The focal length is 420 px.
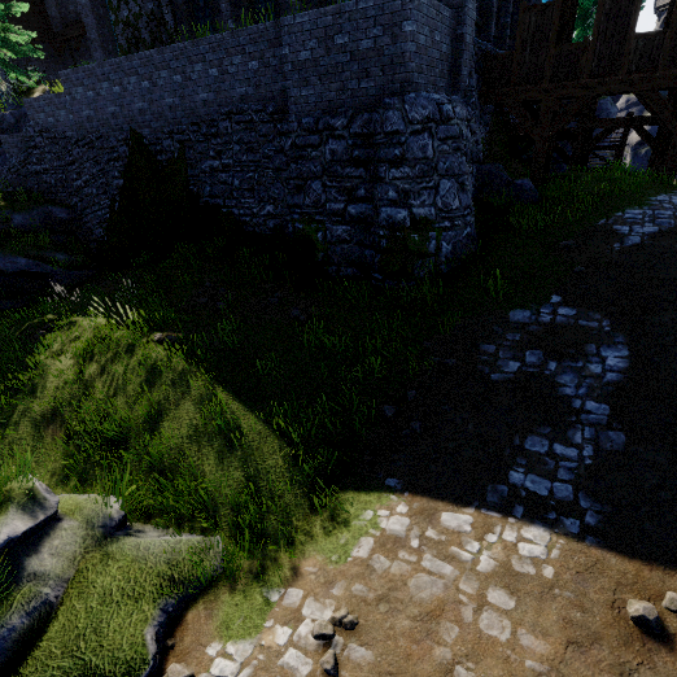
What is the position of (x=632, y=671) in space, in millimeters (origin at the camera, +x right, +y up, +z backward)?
(2926, -3325, -3975)

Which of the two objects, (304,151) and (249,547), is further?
(304,151)

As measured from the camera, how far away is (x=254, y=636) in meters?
4.74

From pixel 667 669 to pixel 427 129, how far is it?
1007cm

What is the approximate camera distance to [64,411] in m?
8.70

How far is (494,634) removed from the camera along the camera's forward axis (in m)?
4.34

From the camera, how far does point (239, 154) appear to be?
511 inches

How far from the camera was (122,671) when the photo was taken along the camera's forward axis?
423 cm

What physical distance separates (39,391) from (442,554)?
9169 millimetres

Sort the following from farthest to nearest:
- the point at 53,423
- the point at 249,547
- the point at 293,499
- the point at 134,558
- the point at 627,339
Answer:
the point at 53,423, the point at 627,339, the point at 293,499, the point at 249,547, the point at 134,558

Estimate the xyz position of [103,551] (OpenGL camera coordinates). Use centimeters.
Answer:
(-323, -293, -544)

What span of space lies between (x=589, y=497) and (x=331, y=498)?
3677 mm

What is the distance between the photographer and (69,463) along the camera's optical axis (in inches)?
303

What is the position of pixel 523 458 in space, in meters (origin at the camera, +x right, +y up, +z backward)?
(2.80, -1.84, -6.25)

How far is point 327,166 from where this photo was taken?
1152cm

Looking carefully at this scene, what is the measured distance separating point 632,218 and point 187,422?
37.0 ft

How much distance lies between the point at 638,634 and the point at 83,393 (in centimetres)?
1027

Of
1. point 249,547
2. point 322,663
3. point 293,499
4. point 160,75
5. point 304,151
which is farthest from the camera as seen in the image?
point 160,75

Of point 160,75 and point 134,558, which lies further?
point 160,75

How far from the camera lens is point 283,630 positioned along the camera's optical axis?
4.75 meters

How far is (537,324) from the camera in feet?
27.1

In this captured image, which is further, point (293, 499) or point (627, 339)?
point (627, 339)

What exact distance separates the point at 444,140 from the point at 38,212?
55.4 feet
